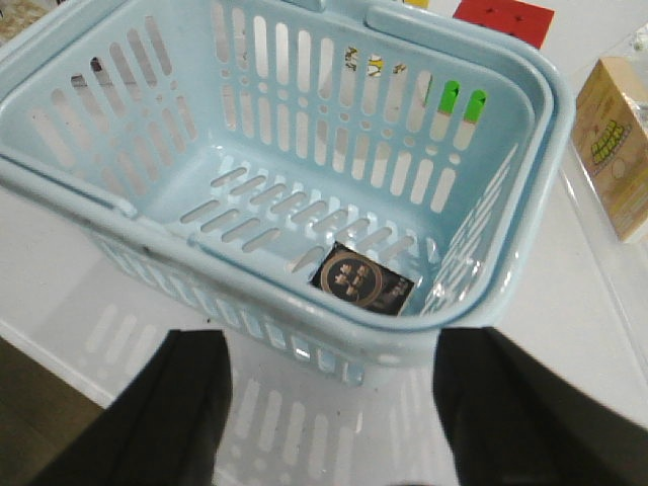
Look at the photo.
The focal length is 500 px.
**What's the distance to the dark tissue pack seen at [360, 282] from the camera position?
Options: 15.4 in | 23.0 in | 10.4 in**
15.4 in

**Would you say the small carton seen at [614, 147] is behind point [487, 117], depth-wise, from the camera's view?
Options: Yes | No**
Yes

**From the camera, how far is point [456, 434]?
Options: 2.4 in | 3.9 in**
3.9 in

